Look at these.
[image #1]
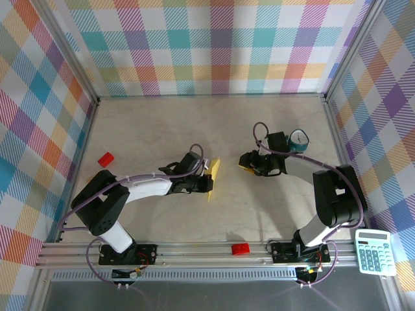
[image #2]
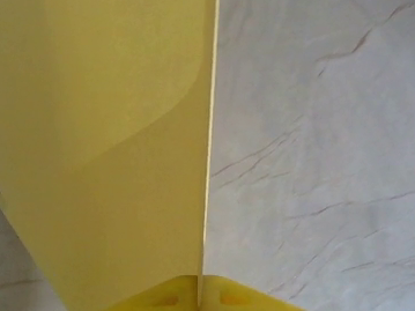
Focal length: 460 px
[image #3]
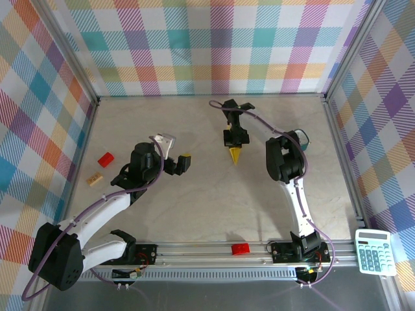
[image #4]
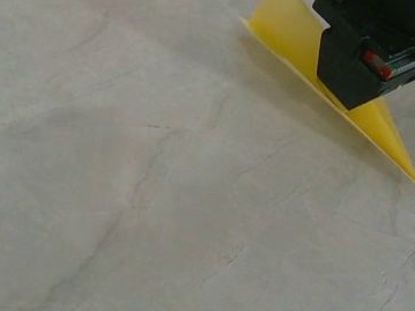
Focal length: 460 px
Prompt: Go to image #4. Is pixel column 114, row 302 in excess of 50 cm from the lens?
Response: No

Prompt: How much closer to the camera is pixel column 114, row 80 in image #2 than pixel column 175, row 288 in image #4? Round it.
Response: 16 cm

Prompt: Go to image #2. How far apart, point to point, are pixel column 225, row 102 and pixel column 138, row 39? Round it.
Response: ~3 cm

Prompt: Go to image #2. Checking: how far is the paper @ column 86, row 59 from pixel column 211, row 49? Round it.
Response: ~4 cm

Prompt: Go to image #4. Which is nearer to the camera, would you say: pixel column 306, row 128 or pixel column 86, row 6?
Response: Pixel column 306, row 128

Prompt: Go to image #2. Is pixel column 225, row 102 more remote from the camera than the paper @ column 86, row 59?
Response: Yes

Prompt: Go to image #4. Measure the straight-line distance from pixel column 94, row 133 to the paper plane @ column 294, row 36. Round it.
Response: ~18 cm

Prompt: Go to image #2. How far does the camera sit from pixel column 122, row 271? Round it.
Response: ~12 cm

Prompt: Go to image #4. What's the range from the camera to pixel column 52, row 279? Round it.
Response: ~27 cm

